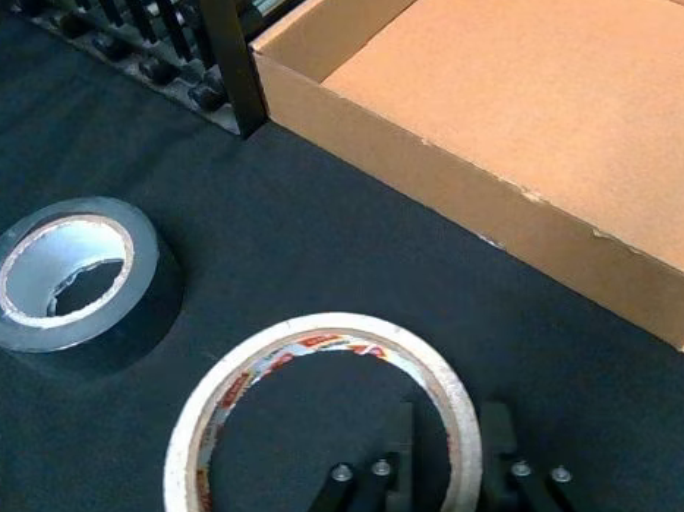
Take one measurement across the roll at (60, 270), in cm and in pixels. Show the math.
True size: about 6.4 cm
Edges: (23, 218), (127, 365)
Apparent size = sqrt((127 - 23)^2 + (365 - 218)^2) = 180 px
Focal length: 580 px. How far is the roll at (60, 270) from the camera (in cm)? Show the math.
Distance = focal length * true size / apparent size = 580 * 6.4 / 180 = 20.6 cm
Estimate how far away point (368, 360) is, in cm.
19.7
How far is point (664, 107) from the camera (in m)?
0.265
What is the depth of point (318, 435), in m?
0.182
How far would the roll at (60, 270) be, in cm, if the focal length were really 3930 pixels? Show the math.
Distance = focal length * true size / apparent size = 3930 * 6.4 / 180 = 139.7 cm
